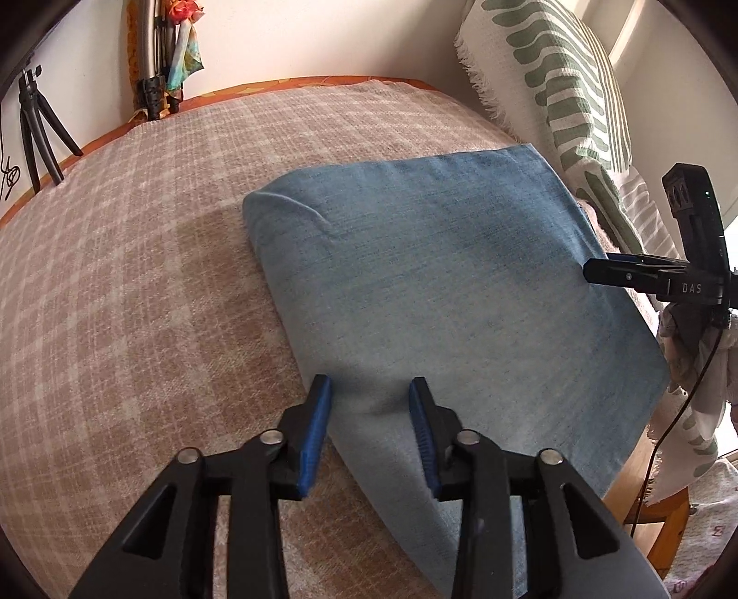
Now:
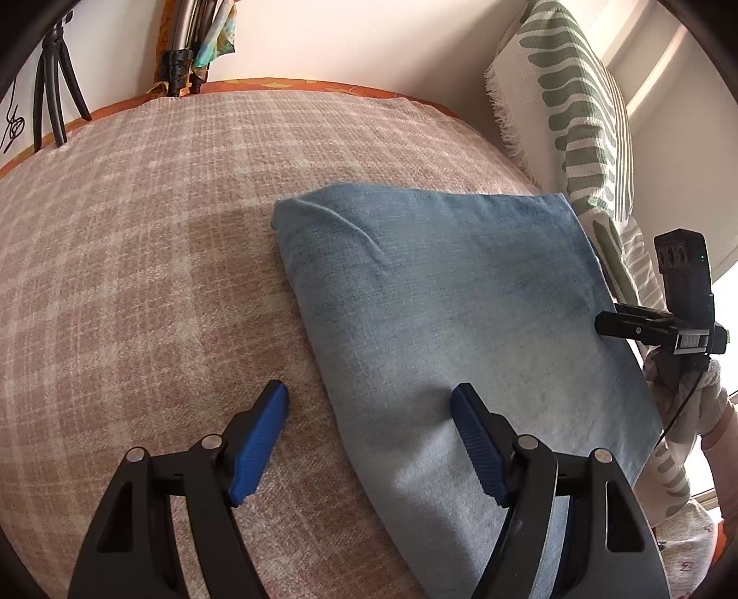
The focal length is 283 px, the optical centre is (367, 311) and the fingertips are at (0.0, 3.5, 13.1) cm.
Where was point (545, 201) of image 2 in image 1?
[510, 152]
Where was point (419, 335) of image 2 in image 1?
[369, 292]
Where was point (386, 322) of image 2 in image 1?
[336, 283]
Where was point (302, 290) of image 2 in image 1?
[267, 267]
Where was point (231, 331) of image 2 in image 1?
[216, 311]
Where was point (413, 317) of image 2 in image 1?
[362, 277]
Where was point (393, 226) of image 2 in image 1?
[340, 199]
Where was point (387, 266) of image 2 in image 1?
[334, 235]
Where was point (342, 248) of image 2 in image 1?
[294, 226]
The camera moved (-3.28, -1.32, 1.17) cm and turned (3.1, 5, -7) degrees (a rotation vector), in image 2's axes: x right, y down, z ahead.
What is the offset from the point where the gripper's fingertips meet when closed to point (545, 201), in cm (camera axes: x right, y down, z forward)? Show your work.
In image 1: (510, 152)
Lens distortion: too large to triangulate
Depth by eye ≈ 18.6 cm
Right of the camera ≈ 14.7 cm
Down from the camera ≈ -9.1 cm
Offset = (right, down, depth) - fingertips = (14.7, -9.1, 18.6) - (0.0, 3.5, 13.1) = (14.7, -12.6, 5.5) cm
Is that point where the fingertips would close? no
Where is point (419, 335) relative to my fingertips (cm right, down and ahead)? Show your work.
In image 1: (369, 292)
Lens distortion: small
Without the rotation = (369, 292) rotated by (-3.1, -5, 7) degrees = (346, 306)
Shift in x = 346 - 419 = -73 px
Pixels from centre = 346 - 367 = -21 px
Depth = (focal length × move right - pixels from centre × move ahead) / shift = (283 × (-3.28) - (-21) × 1.17) / (-73) = (-928.24 - (-24.57)) / (-73) = -903.67 / (-73) = 12.4 cm
Right of the camera = (x - centre x) × depth / focal length = (419 - 367) × 12.4 / 283 = 2.3 cm
Down from the camera = (y - centre y) × depth / focal length = (335 - 311) × 12.4 / 283 = 1.1 cm
Offset = (right, down, depth) - fingertips = (2.3, 1.1, 12.4) - (0.0, 3.5, 13.1) = (2.3, -2.4, -0.7) cm
Is that point where the fingertips would close? no
